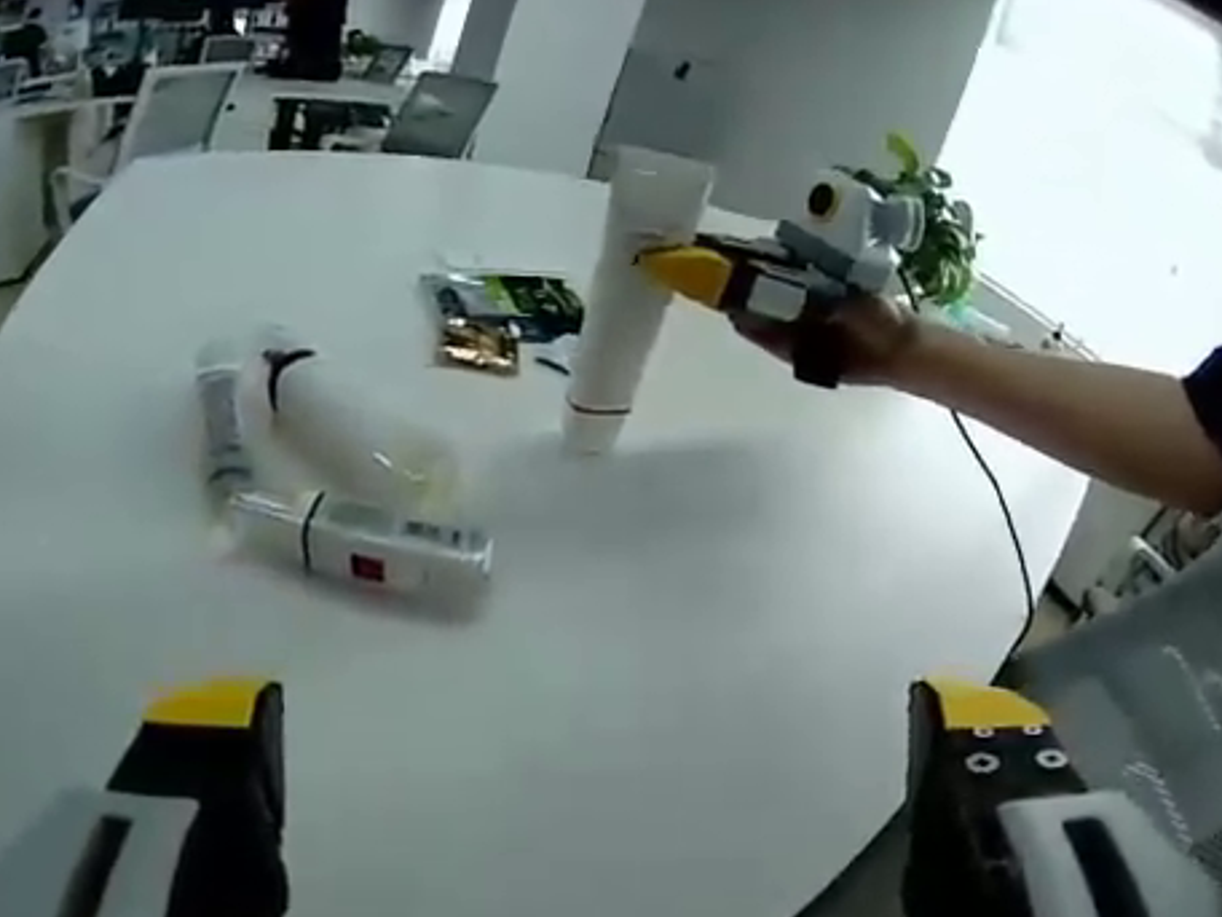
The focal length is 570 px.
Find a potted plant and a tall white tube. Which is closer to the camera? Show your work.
Potted plant: at (941, 261), depth: about 92.4 cm
Tall white tube: at (660, 191), depth: about 27.4 cm
Comparison: 27.4 < 92.4
Answer: tall white tube
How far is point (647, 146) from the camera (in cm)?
337.8
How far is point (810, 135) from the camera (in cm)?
252.5
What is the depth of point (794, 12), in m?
2.39
